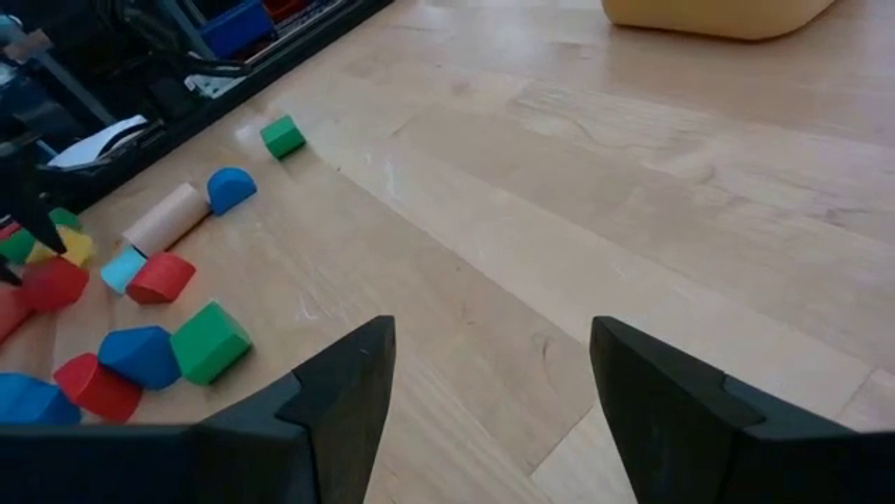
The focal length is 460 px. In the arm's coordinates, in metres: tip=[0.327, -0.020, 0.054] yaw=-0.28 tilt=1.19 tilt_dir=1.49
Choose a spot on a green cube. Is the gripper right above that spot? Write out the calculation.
Green cube: pixel (210, 343)
Where the gripper would land: (567, 435)
Gap right in the picture ≈ -0.159 m
Gap up in the picture ≈ 0.061 m
Picture right, in the arm's axes = (cos(yaw), sin(yaw)) = (cos(-0.28), sin(-0.28)) = (0.961, -0.276)
Picture up, in the arm's axes = (-sin(yaw), cos(yaw)) = (0.276, 0.961)
Move = gap right × picture right + gap up × picture up = -0.159 × (0.961, -0.276) + 0.061 × (0.276, 0.961) = (-0.136, 0.103) m
Goal = tip + move = (0.327, -0.020) + (-0.136, 0.103) = (0.191, 0.083) m
Distance to move = √((-0.136)² + 0.103²) = 0.171 m
Lined up (within 0.02 m)? 0.171 ≥ 0.02, so no
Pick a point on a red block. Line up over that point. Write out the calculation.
Red block: pixel (94, 387)
Where the gripper would land: (567, 435)
Gap right in the picture ≈ -0.221 m
Gap up in the picture ≈ 0.047 m
Picture right, in the arm's axes = (cos(yaw), sin(yaw)) = (cos(-0.28), sin(-0.28)) = (0.961, -0.276)
Picture up, in the arm's axes = (-sin(yaw), cos(yaw)) = (0.276, 0.961)
Move = gap right × picture right + gap up × picture up = -0.221 × (0.961, -0.276) + 0.047 × (0.276, 0.961) = (-0.199, 0.106) m
Goal = tip + move = (0.327, -0.020) + (-0.199, 0.106) = (0.128, 0.086) m
Distance to move = √((-0.199)² + 0.106²) = 0.225 m
Lined up before moving (within 0.02 m)? 0.225 ≥ 0.02, so no
